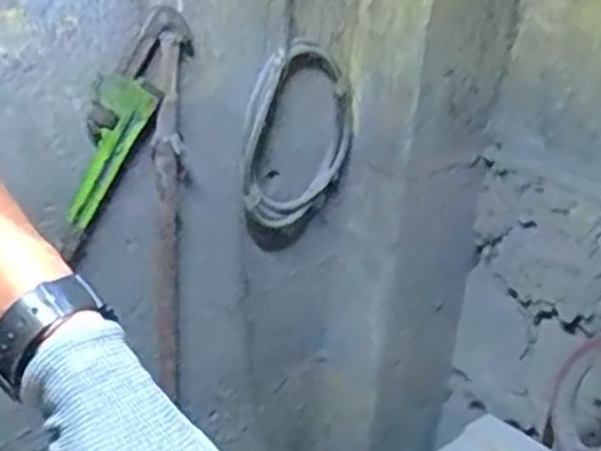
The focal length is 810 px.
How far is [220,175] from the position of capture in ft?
3.06

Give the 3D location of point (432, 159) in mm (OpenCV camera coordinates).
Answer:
(180, -90, 1112)

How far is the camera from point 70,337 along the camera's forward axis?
0.36 meters

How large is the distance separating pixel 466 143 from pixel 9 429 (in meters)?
0.69

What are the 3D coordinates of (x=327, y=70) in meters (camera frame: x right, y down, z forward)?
(0.034, -0.191, 0.996)

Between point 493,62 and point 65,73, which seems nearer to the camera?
point 65,73

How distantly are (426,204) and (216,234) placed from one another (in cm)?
32.8

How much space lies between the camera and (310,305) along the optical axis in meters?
1.18

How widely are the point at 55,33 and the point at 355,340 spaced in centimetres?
65.7

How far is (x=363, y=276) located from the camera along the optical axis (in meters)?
1.15

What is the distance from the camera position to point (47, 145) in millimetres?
776

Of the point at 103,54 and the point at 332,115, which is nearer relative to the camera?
the point at 103,54

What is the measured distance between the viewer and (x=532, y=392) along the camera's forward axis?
1.20 metres

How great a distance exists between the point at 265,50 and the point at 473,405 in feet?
2.21

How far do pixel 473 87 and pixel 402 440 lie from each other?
57.0 cm

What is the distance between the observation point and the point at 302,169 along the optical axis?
102.6 centimetres

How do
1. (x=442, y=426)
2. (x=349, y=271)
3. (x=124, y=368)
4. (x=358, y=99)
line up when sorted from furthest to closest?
(x=442, y=426)
(x=349, y=271)
(x=358, y=99)
(x=124, y=368)

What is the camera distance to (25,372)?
0.36m

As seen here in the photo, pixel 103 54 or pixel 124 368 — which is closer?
pixel 124 368

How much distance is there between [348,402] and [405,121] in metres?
0.48

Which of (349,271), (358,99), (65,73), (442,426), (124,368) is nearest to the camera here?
(124,368)

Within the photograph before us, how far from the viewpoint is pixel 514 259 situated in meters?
1.17

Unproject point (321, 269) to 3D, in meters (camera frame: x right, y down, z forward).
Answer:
(0.030, 0.063, 1.164)
